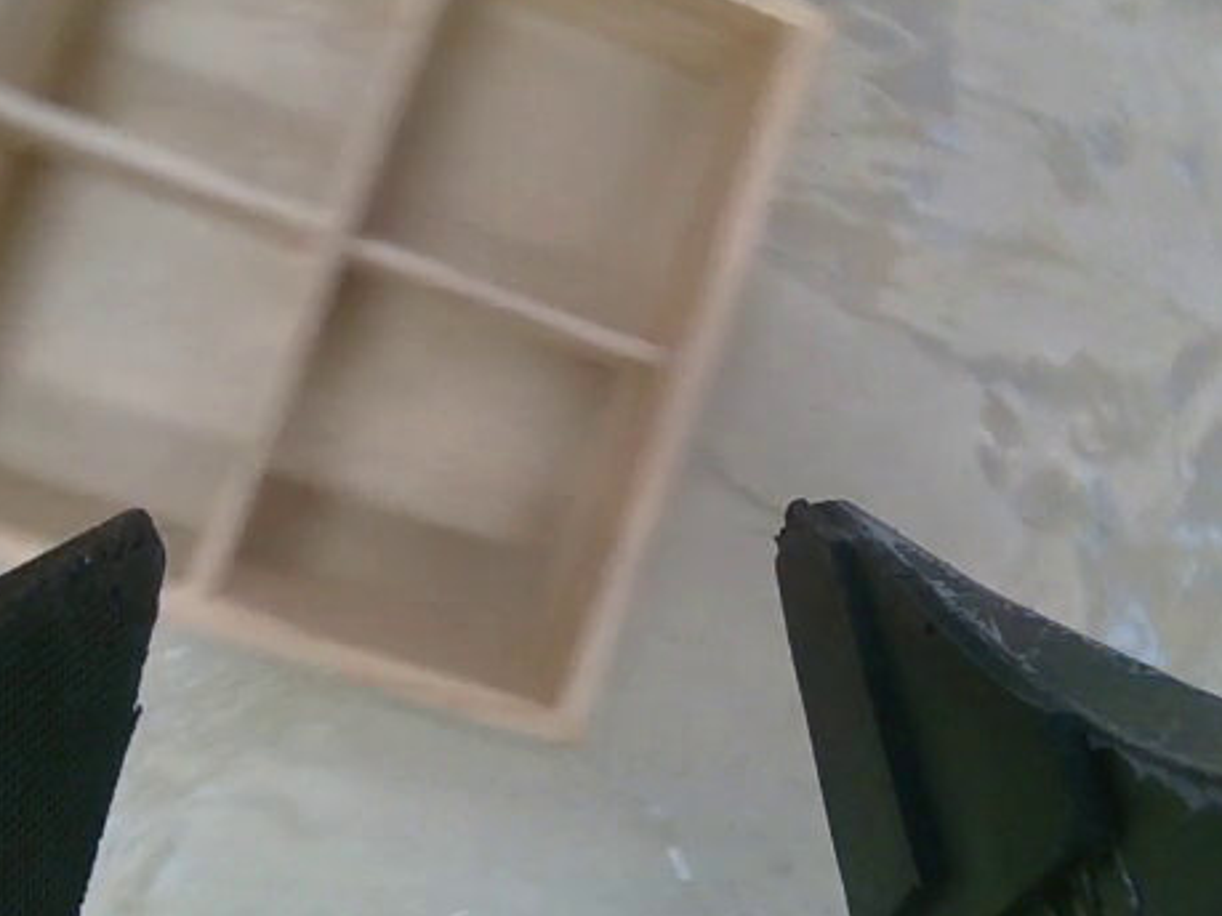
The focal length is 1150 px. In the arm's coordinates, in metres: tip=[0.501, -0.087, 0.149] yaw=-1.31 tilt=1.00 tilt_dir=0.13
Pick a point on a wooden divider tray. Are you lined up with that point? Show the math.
Wooden divider tray: pixel (206, 195)
Where the gripper would land if it went straight down: (405, 520)
Gap right in the picture ≈ -0.049 m
Gap up in the picture ≈ 0.074 m
Picture right, in the arm's axes = (cos(yaw), sin(yaw)) = (cos(-1.31), sin(-1.31)) = (0.258, -0.966)
Picture up, in the arm's axes = (-sin(yaw), cos(yaw)) = (0.966, 0.258)
Move = gap right · picture right + gap up · picture up = -0.049 · (0.258, -0.966) + 0.074 · (0.966, 0.258) = (0.059, 0.066) m
New position = tip + move = (0.501, -0.087) + (0.059, 0.066) = (0.560, -0.021) m
Distance to move = √(0.059² + 0.066²) = 0.089 m
Lined up (within 0.02 m)? 0.089 ≥ 0.02, so no
